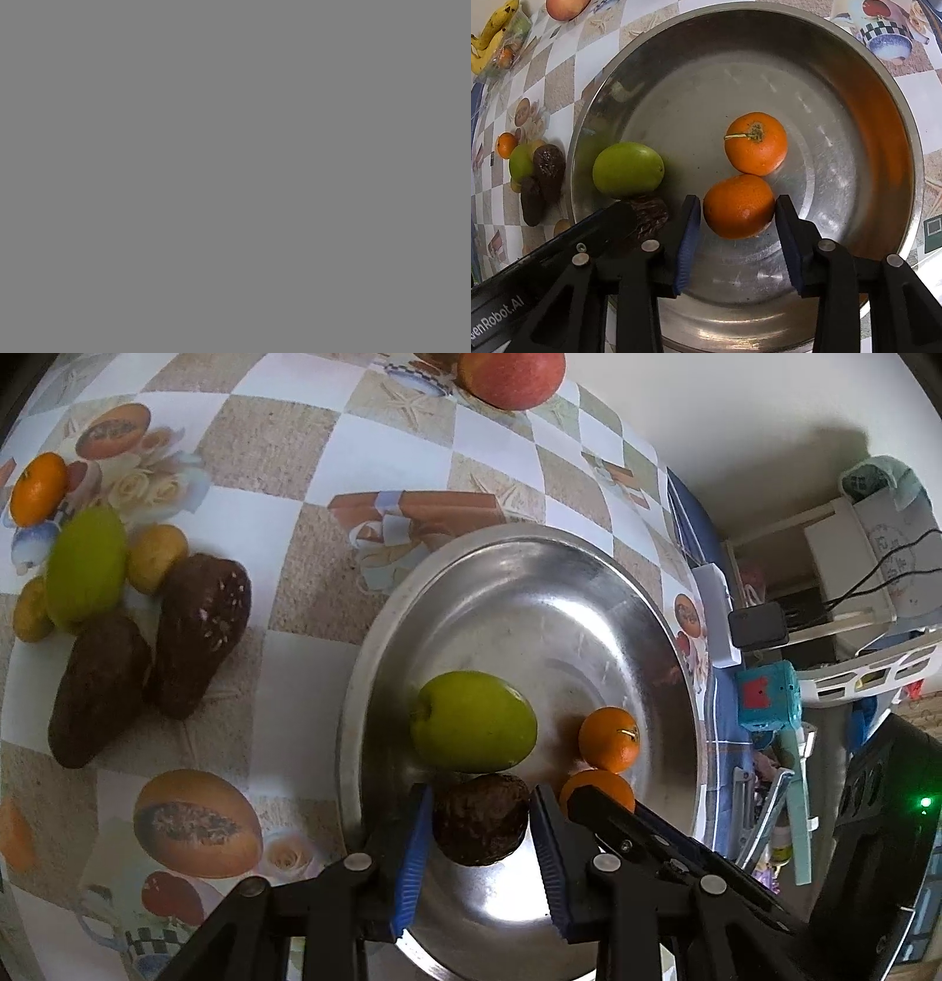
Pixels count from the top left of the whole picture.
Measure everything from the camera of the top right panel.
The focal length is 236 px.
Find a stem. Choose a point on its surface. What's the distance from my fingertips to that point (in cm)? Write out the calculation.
Where the fingertips would meet: pixel (737, 206), depth ≈ 12.9 cm
Stem: pixel (738, 136), depth ≈ 12.4 cm
Forward = object depth - fingertip depth = 12.4 - 12.9 = -0.5 cm
Right of the fingertips ≈ 0.0 cm
Down from the fingertips ≈ -3.9 cm
Straight-line distance = √(forward² + right² + down²) = √((-0.5)² + 0.0² + (-3.9)²) = 3.9 cm
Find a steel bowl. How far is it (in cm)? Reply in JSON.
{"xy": [871, 70], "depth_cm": 11.9}
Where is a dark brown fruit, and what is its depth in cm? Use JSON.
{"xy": [649, 215], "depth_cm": 14.4}
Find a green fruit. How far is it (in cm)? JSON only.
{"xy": [628, 164], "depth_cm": 13.7}
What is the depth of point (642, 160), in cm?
14.0
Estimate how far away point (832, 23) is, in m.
0.129
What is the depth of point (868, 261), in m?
0.071
